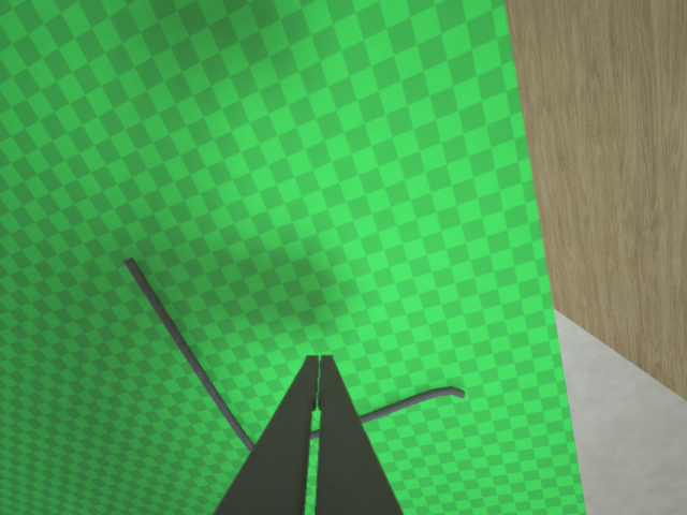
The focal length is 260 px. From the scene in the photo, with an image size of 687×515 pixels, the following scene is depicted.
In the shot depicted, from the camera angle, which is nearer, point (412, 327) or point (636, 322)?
point (412, 327)

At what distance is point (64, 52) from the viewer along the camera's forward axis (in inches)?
6.07

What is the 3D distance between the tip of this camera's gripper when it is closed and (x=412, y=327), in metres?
0.089

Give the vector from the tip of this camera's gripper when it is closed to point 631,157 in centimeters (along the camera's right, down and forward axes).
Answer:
(49.2, -22.0, 29.3)

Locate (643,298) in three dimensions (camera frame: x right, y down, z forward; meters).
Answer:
(0.574, 0.079, 0.489)

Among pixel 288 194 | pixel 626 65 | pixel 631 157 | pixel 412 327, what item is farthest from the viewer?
pixel 631 157

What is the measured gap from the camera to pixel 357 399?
218mm

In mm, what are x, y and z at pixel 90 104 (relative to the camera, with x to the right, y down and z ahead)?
(-161, -97, 162)

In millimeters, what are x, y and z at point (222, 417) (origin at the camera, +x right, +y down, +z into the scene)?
(-112, 149, 237)

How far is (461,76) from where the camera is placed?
0.143 m

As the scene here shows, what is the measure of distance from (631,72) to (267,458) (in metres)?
0.650

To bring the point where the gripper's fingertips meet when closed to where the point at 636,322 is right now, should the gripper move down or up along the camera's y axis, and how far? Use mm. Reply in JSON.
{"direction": "down", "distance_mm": 80}

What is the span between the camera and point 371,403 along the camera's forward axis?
218 millimetres

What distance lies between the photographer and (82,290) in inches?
8.10

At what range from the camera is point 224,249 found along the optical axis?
0.185 m

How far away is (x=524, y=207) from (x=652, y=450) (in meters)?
1.531

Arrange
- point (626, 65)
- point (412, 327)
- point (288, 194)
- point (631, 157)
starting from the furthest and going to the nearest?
point (631, 157)
point (626, 65)
point (412, 327)
point (288, 194)

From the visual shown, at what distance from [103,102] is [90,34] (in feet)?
0.115

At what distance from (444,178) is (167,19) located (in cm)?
18.5

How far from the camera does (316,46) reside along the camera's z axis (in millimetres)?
144

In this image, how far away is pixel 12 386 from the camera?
24.6 cm

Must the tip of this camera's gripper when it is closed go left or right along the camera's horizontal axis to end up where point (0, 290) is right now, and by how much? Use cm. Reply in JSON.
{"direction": "left", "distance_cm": 27.3}

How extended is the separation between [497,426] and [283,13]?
33.0 cm

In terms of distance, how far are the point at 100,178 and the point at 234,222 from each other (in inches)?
3.81

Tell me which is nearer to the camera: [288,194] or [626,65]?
[288,194]

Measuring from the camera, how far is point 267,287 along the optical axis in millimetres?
192
